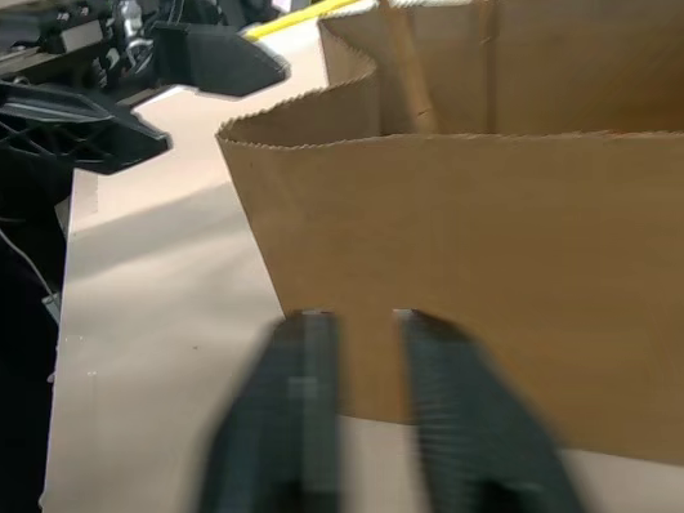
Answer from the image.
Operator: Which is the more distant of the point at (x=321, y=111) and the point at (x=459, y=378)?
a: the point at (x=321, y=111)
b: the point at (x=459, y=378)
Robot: a
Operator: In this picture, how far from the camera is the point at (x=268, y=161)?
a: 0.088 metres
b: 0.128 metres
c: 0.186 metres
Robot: b
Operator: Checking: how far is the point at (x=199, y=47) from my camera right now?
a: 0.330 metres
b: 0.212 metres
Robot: b
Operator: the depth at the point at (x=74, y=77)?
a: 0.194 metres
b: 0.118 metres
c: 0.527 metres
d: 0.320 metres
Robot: a
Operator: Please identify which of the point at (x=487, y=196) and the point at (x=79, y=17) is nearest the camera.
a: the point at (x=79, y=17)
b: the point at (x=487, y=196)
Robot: b
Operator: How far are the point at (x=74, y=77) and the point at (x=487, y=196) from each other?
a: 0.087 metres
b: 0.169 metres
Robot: b
